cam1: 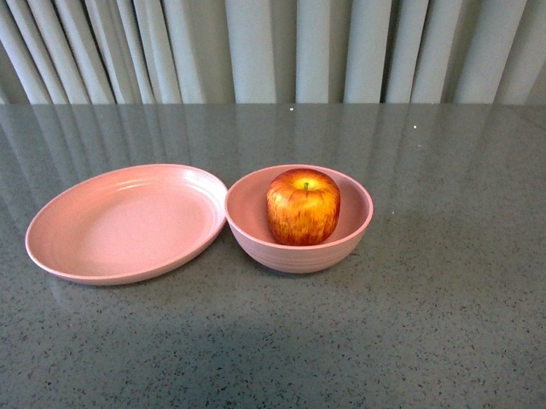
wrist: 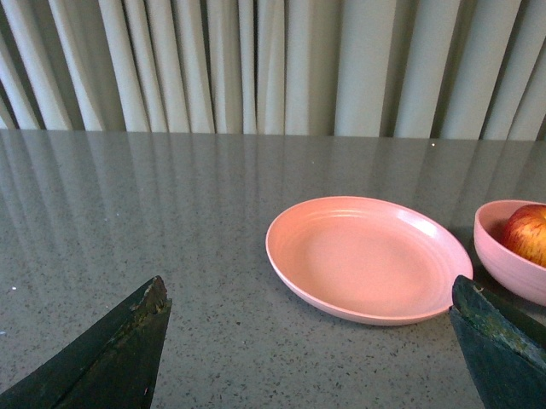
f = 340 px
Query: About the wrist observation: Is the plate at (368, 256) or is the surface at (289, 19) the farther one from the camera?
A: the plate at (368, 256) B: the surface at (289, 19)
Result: B
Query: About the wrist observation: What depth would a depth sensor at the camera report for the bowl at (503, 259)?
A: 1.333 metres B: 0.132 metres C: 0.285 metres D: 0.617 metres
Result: C
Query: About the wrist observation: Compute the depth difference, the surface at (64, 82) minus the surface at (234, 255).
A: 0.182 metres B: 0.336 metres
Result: B
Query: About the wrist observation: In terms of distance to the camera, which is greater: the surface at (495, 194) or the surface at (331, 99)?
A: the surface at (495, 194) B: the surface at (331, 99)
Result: B
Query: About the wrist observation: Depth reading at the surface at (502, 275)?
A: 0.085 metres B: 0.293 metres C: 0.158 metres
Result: B
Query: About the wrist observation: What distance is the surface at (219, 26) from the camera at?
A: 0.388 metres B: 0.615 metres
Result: B
